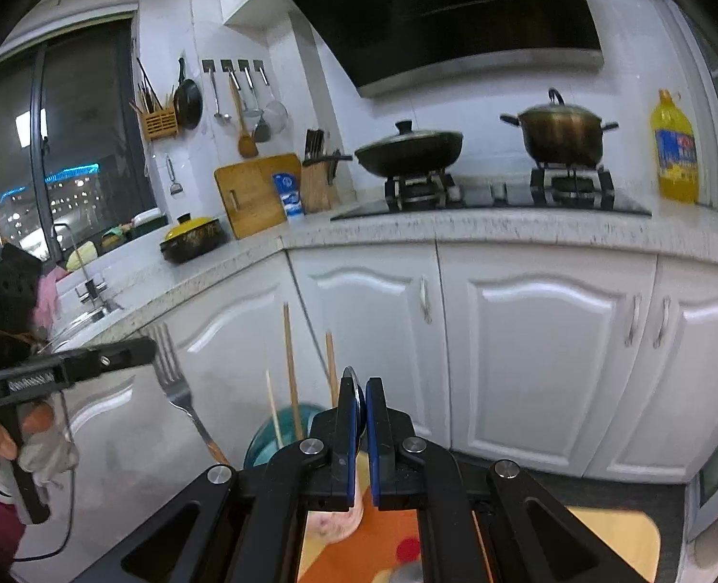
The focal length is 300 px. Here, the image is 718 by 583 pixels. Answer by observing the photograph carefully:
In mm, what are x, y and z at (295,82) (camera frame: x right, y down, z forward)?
(-264, -902, 1013)

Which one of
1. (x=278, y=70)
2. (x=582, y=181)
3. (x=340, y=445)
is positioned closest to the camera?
(x=340, y=445)

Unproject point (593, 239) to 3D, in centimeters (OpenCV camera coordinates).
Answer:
(37.6, -9.1, 36.1)

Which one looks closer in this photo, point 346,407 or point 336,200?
point 346,407

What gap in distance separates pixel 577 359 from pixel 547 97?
2.732 ft

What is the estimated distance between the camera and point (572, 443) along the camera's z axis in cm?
53.3

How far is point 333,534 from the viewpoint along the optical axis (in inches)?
9.56

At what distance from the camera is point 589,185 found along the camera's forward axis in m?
0.53

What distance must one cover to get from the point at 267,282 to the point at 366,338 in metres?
0.31

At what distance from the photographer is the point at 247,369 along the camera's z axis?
0.75 meters

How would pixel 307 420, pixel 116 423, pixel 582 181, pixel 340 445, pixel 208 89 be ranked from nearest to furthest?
pixel 340 445 < pixel 307 420 < pixel 116 423 < pixel 582 181 < pixel 208 89

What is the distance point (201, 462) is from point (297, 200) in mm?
971

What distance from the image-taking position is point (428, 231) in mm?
540

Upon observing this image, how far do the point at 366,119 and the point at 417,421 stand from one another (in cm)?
115.9

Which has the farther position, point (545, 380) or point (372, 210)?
point (372, 210)

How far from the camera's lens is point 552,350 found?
0.50 metres

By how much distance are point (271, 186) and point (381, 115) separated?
52.7cm

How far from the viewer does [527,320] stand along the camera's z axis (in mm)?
511

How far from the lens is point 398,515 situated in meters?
0.28

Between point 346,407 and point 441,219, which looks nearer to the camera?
point 346,407

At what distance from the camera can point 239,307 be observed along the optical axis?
0.72m

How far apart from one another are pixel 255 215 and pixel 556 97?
115.6 cm

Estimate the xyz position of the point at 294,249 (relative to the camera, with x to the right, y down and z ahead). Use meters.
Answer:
(-0.179, -0.118, 0.808)
